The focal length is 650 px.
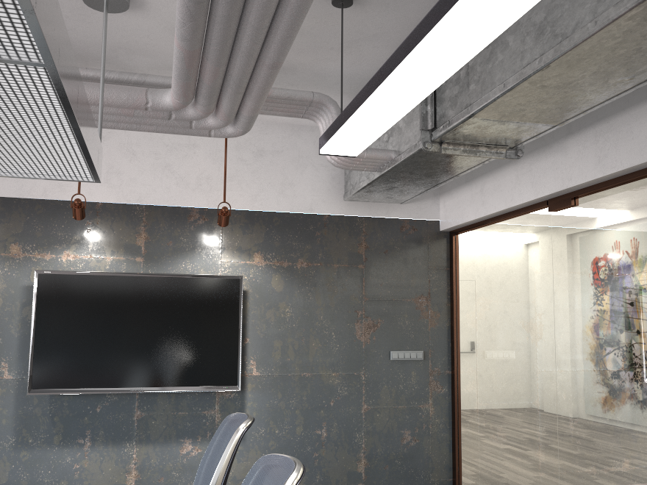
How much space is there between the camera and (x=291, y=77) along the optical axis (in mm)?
4821

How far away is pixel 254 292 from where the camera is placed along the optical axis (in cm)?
565

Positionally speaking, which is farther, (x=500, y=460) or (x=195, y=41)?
(x=500, y=460)

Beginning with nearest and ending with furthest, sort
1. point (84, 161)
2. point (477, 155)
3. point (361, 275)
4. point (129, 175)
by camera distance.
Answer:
point (84, 161) < point (477, 155) < point (129, 175) < point (361, 275)

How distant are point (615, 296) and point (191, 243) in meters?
3.35

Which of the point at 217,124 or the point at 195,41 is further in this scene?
the point at 217,124

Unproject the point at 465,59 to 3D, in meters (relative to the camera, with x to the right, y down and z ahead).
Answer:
(0.49, -0.63, 2.25)

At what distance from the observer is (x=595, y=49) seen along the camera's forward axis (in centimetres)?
268

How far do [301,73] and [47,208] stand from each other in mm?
2350

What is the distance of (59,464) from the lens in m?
5.11

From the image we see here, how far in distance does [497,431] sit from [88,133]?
3.91m

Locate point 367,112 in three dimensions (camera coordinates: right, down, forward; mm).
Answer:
(192, -562, 2813)

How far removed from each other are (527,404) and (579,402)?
635 millimetres

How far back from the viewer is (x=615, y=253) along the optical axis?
3.92 meters

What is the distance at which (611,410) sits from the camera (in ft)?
12.8

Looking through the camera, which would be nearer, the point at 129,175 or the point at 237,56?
the point at 237,56

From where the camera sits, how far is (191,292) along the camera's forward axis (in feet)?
17.7

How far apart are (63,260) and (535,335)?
373 cm

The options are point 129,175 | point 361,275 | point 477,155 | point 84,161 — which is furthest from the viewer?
point 361,275

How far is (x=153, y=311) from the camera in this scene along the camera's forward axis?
17.4 ft

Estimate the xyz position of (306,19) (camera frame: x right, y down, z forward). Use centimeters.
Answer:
(-10, -133, 391)

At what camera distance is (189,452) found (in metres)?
5.36

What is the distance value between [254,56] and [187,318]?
9.19 ft
